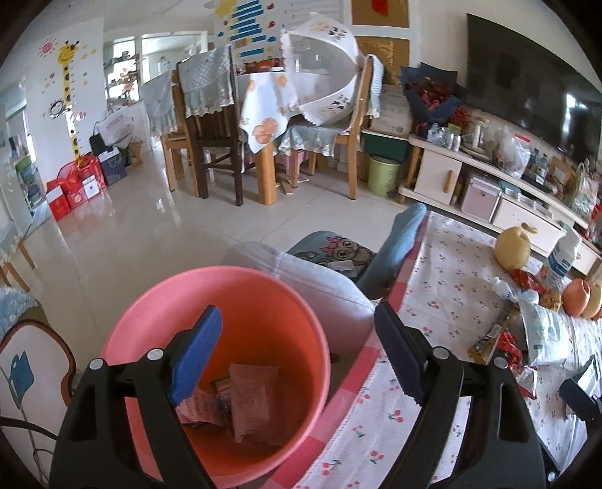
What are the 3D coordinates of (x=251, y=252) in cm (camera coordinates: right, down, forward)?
(-6.5, 0.9, 32.1)

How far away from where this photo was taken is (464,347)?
0.199 meters

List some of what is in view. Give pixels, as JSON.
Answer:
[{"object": "pink bucket", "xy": [226, 331]}]

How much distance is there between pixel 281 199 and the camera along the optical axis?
1.404 meters

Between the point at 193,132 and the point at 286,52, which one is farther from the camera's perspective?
the point at 193,132

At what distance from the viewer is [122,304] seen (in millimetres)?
783

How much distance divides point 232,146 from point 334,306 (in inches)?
44.50

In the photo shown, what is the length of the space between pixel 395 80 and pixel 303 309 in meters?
1.621

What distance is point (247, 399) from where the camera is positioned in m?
0.271

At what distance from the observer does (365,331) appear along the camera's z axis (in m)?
0.250

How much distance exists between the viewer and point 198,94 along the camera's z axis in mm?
908

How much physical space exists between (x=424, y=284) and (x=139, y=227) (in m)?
1.552

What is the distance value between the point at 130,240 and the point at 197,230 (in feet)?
1.566

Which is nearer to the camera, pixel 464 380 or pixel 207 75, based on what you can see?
pixel 464 380

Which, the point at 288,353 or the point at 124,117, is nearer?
the point at 288,353

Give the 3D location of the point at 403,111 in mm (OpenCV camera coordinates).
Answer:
(648, -822, 1136)

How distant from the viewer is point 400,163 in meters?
1.283

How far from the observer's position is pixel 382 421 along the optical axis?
0.498 feet
